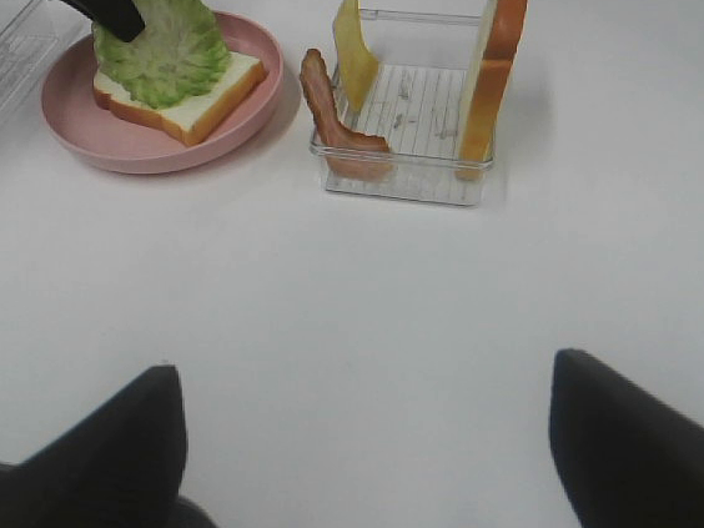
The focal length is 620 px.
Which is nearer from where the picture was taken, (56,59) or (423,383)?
(423,383)

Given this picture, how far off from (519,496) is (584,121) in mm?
321

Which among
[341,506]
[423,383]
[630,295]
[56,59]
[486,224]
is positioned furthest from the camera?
[56,59]

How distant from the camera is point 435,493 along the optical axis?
1.121 ft

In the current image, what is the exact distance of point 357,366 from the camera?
39.0 cm

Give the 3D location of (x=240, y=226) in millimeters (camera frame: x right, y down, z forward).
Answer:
(-83, -28, 464)

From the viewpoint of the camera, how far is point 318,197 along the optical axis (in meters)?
0.478

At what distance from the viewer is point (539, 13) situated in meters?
0.621

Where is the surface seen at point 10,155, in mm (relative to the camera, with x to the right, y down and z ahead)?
(-281, -90, 520)

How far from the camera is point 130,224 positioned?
468mm

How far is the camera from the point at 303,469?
35.3 centimetres

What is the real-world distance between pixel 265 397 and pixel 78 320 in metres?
0.141

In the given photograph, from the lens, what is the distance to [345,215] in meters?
0.467

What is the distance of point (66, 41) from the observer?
2.028ft

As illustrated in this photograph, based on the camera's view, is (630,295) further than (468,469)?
Yes

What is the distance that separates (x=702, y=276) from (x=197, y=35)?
43.2 centimetres

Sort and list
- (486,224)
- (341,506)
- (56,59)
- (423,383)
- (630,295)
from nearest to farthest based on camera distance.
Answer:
(341,506) < (423,383) < (630,295) < (486,224) < (56,59)

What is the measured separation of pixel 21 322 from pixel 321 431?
215 millimetres

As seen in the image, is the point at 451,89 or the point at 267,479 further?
the point at 451,89

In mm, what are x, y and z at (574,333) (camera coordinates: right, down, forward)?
(141, 44, 397)

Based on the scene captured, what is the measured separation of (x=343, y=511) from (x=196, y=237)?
0.221 m

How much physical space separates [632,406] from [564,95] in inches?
19.64

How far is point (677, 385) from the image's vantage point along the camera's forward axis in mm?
374
